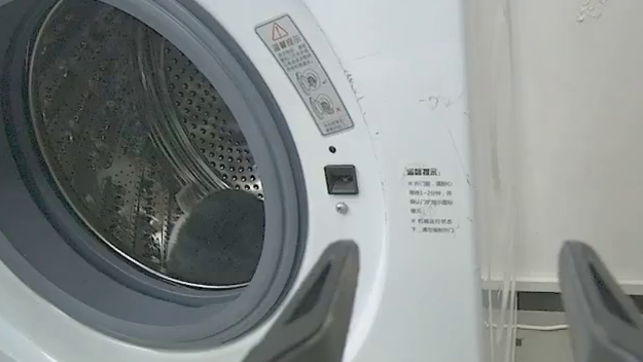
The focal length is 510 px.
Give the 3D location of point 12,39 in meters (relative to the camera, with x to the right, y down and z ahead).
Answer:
(-0.259, -0.119, 0.509)

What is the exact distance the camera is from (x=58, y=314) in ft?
1.80

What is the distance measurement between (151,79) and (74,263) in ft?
0.68

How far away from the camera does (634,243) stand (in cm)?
77.3

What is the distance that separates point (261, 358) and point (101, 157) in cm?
57.3

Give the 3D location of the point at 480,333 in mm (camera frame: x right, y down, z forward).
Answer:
(114, 111, 346)

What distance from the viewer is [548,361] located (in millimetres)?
766

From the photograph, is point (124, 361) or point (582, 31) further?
point (582, 31)

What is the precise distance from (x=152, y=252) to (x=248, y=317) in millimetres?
214

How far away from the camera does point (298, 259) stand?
0.41 m

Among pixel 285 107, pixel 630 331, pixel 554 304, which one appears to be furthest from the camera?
pixel 554 304

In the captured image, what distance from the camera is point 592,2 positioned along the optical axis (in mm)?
699

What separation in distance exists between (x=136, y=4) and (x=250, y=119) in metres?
0.10

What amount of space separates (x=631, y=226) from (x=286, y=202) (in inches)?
26.28

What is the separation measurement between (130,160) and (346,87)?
360 mm

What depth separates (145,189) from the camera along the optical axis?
0.63 m

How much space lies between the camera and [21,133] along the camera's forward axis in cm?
56.6

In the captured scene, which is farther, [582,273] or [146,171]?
[146,171]

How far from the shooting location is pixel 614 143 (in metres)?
0.74

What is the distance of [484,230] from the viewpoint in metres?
0.34

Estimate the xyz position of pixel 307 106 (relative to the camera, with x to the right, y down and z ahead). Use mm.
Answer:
(-8, -50, 356)

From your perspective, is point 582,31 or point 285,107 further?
point 582,31

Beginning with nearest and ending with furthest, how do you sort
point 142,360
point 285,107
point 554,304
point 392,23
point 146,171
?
point 392,23 → point 285,107 → point 142,360 → point 146,171 → point 554,304
